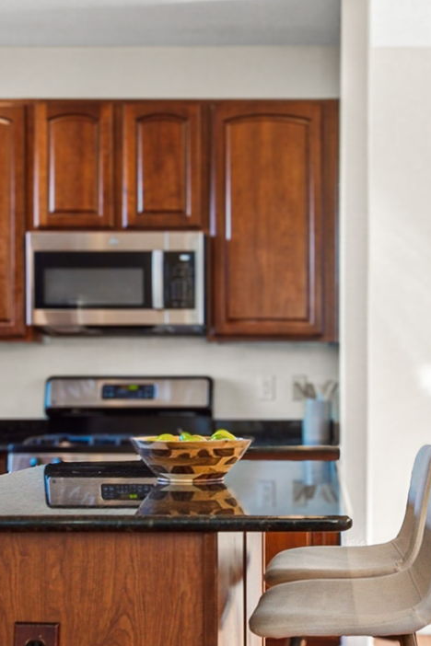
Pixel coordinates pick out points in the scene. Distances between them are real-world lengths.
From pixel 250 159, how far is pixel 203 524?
3128 millimetres

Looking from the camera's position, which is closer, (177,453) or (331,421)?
(177,453)

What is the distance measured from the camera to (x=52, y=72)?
15.9ft

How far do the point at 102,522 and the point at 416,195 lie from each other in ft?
11.5

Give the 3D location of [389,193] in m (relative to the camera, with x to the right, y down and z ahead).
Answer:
(0.76, -0.57, 4.86)

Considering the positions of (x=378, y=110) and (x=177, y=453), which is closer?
(x=177, y=453)

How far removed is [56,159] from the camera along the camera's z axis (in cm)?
458

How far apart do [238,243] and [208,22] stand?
0.91m

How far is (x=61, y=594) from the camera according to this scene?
5.41 ft

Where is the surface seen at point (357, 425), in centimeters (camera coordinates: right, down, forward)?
(53, 39, 408)

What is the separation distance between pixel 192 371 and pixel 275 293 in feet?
1.90

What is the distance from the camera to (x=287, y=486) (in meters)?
2.34

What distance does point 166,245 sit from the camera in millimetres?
4525

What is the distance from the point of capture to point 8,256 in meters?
4.55

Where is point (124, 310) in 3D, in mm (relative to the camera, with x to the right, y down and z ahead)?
(-384, -51, 4536)

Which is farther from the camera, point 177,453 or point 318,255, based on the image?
point 318,255

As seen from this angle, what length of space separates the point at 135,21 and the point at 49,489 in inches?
111

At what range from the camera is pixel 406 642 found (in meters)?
2.08

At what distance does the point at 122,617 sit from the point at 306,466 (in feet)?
4.86

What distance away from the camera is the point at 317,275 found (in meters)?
4.55

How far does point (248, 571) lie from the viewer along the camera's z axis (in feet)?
7.85
